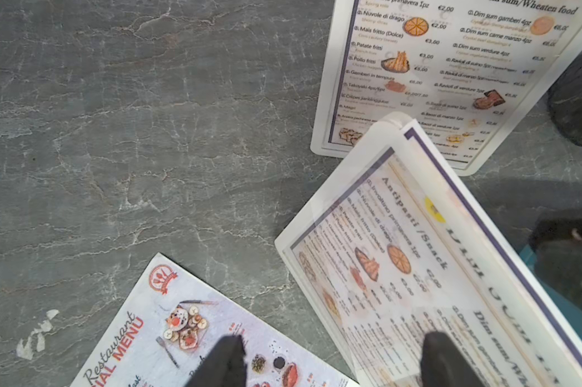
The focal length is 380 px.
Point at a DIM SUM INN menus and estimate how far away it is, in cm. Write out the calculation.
Pixel: (469, 48)
Edges: (331, 22), (568, 67)
Size in pixels = √((568 − 331)² + (67 − 22)²) = 241 px
Real size ≈ 16.9 cm
Distance from the camera = focal length × real size ÷ size in pixels = 380 × 16.9 ÷ 241 = 26.6 cm
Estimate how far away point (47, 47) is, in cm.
37.5
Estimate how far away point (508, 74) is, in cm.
27.4
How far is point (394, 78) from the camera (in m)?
0.287
